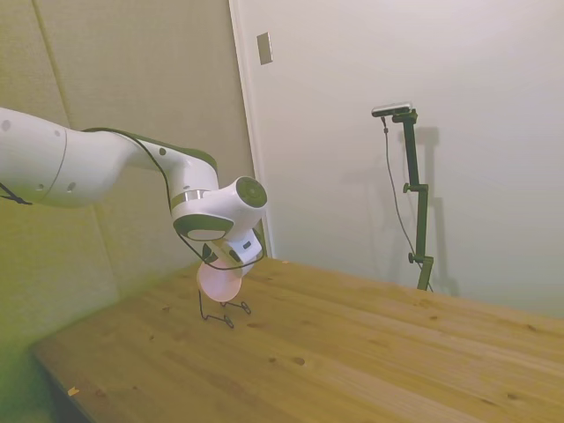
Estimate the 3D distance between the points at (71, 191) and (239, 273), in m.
0.419
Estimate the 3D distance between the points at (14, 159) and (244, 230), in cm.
38.9
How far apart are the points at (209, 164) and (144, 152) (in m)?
0.129
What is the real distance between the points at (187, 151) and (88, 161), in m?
0.224
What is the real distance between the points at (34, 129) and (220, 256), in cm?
47.2
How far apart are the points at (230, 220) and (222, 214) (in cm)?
2.2
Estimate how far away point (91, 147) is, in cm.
47.2
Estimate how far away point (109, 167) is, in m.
0.489
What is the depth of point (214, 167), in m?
0.697
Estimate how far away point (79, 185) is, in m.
0.456
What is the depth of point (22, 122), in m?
0.414
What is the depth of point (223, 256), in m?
0.808
